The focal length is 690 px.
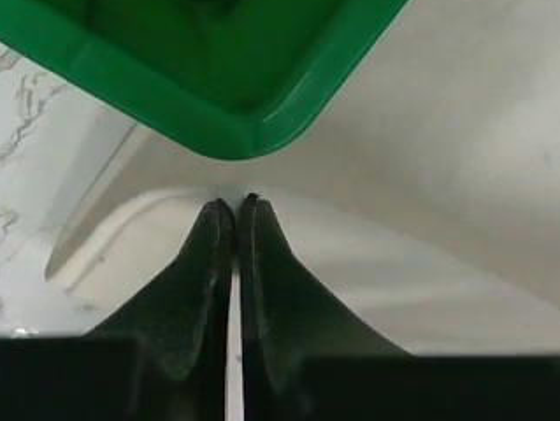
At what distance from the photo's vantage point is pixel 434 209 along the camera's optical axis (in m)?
0.248

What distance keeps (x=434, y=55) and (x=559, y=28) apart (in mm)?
43

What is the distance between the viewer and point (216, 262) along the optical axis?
0.107 m

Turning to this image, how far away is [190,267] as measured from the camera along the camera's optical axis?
0.341 ft

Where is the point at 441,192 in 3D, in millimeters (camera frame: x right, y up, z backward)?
(56, 7, -244)

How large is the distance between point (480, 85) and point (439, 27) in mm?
27

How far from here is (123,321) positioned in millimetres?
85

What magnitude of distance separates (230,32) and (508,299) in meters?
0.176

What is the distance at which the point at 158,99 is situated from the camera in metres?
0.135

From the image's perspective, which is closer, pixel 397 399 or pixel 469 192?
pixel 397 399

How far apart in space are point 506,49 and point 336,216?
7.8 cm

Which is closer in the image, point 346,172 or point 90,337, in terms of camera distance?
point 90,337

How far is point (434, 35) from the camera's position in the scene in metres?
0.210

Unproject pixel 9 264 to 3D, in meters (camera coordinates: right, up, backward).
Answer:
(-0.087, -0.017, -0.220)

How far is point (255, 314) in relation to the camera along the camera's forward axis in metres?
0.088

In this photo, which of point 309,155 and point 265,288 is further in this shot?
point 309,155

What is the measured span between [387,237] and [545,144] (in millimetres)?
64

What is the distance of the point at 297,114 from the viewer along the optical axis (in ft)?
0.472

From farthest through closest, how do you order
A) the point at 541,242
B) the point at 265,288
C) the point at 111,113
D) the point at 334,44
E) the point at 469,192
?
1. the point at 541,242
2. the point at 469,192
3. the point at 111,113
4. the point at 334,44
5. the point at 265,288

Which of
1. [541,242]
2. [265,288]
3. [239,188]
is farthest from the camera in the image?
[541,242]

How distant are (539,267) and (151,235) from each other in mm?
152

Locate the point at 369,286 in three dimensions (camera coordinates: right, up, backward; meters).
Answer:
(0.032, -0.027, -0.258)

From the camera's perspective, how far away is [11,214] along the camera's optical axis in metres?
0.211
